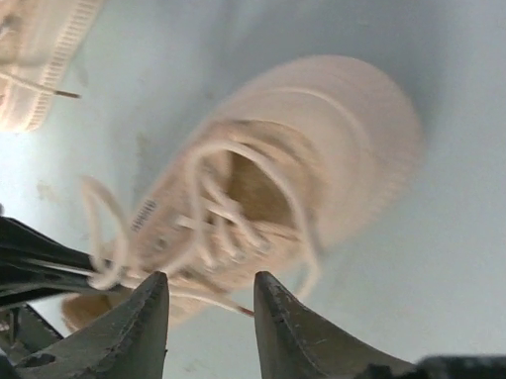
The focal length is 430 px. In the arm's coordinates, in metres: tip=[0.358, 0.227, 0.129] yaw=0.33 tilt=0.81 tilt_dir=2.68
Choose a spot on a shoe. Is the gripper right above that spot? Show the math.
Shoe: pixel (293, 164)
Going straight down, the gripper lands at: (297, 225)
Gap right in the image ≈ -0.006 m
Gap up in the image ≈ 0.028 m
Image right, in the arm's axes = (cos(yaw), sin(yaw)) = (cos(0.33), sin(0.33)) = (0.946, 0.324)
Image up, in the arm's axes = (-sin(yaw), cos(yaw)) = (-0.324, 0.946)
Move = gap right × image right + gap up × image up = -0.006 × (0.946, 0.324) + 0.028 × (-0.324, 0.946) = (-0.015, 0.025) m
Target = tip + move = (0.358, 0.227) + (-0.015, 0.025) = (0.343, 0.252) m
Distance to move = √((-0.015)² + 0.025²) = 0.029 m
Lined up (within 0.02 m)? 0.029 ≥ 0.02, so no
